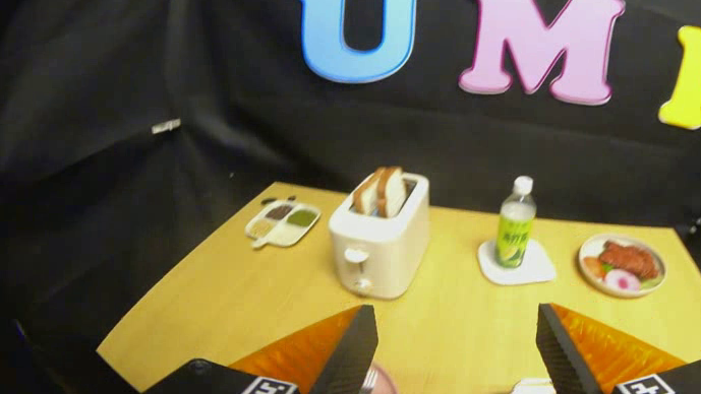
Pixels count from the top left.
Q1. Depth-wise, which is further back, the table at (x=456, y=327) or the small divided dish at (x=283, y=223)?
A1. small divided dish

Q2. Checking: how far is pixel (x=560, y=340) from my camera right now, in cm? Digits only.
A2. 9.5

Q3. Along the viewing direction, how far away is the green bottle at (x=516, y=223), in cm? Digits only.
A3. 51.0

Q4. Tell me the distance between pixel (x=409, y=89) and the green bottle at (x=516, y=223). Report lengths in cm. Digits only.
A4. 42.3

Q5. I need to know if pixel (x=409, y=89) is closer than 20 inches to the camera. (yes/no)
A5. No.

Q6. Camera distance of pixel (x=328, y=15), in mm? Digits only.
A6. 686

